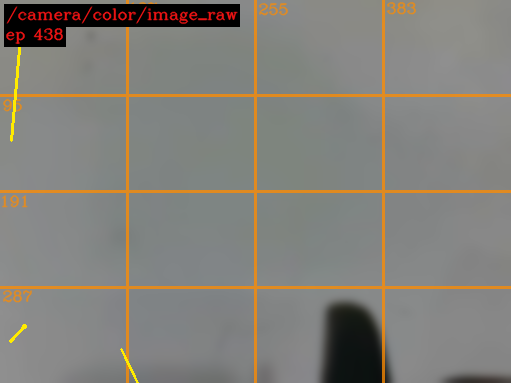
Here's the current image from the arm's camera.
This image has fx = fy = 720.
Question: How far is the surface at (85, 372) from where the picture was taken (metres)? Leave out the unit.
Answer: 0.421

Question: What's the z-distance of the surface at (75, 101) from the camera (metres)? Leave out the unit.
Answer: 0.459

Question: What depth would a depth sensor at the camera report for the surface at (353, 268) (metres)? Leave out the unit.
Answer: 0.445

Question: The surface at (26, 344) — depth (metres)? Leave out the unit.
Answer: 0.423

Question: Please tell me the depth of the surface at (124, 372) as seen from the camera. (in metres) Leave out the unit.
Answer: 0.422

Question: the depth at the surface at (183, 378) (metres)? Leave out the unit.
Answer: 0.424

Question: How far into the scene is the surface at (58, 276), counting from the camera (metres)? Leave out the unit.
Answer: 0.433

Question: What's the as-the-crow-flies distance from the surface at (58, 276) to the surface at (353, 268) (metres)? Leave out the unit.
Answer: 0.178

